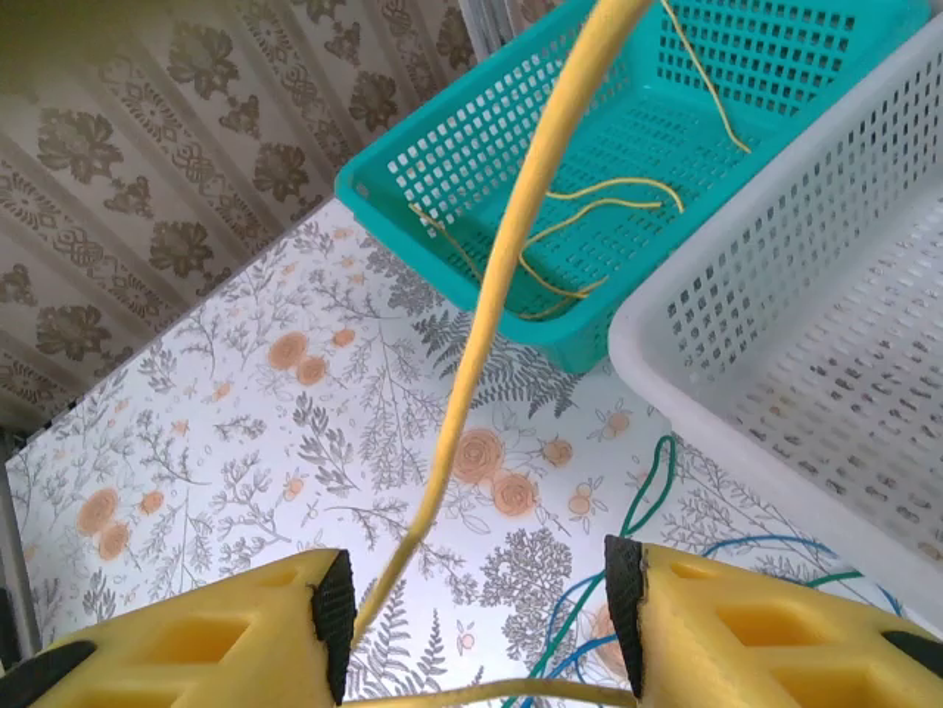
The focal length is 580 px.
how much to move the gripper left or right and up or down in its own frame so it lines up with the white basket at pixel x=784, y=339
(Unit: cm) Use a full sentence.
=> To center the white basket at pixel x=784, y=339 on the tool axis, the gripper moves 19.7 cm right and 7.4 cm down.
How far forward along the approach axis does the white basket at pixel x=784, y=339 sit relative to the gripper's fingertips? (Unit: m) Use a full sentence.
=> The along-axis distance from the fingertips to the white basket at pixel x=784, y=339 works out to 0.262 m.
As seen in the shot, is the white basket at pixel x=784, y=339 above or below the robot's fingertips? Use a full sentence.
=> In the shot, the white basket at pixel x=784, y=339 is above the robot's fingertips.
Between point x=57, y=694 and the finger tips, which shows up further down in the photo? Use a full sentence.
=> Point x=57, y=694 is further down in the photo.
